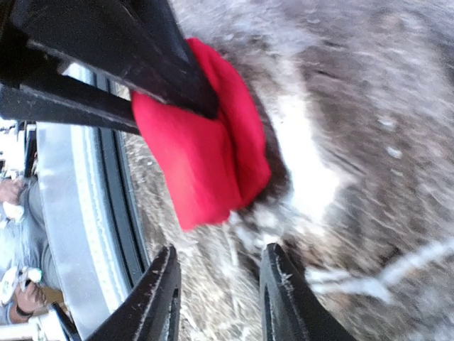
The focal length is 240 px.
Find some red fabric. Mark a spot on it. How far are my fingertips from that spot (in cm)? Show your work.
Where the fingertips would meet: pixel (223, 257), depth ≈ 8.1 cm
Red fabric: pixel (213, 163), depth ≈ 7.6 cm
Ahead = object depth - fingertip depth = 7.6 - 8.1 = -0.5 cm
Right of the fingertips ≈ -0.3 cm
Down from the fingertips ≈ -3.2 cm
Straight-line distance = √(ahead² + right² + down²) = √((-0.5)² + (-0.3)² + (-3.2)²) = 3.3 cm
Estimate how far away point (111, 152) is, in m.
0.180
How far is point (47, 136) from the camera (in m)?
0.377
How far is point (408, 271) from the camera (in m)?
0.057
